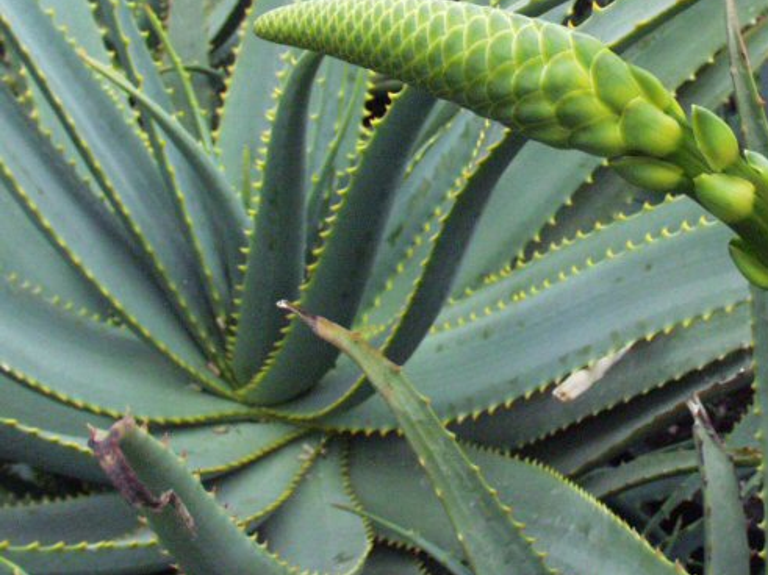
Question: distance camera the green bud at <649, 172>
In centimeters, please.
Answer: 46.2

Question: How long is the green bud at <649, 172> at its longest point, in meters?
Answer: 0.019

